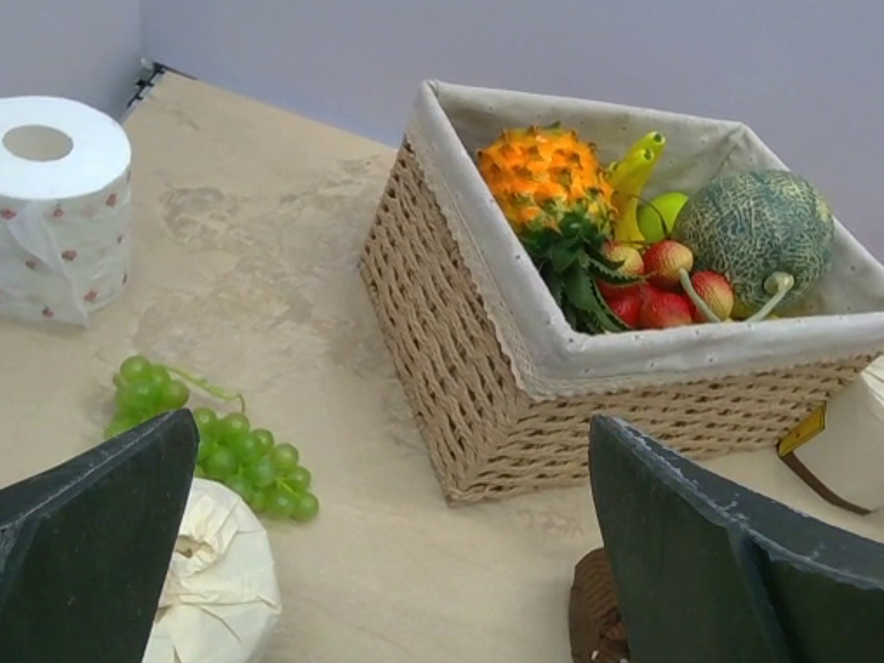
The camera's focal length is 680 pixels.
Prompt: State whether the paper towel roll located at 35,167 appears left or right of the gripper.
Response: left

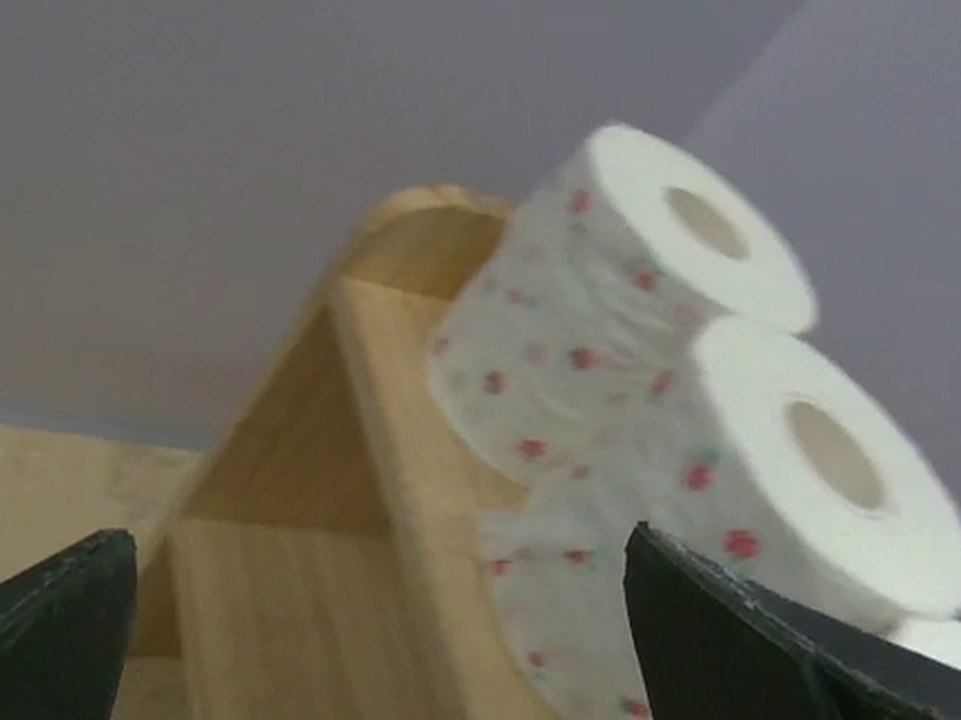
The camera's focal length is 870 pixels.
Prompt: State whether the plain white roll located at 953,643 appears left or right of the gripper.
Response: right

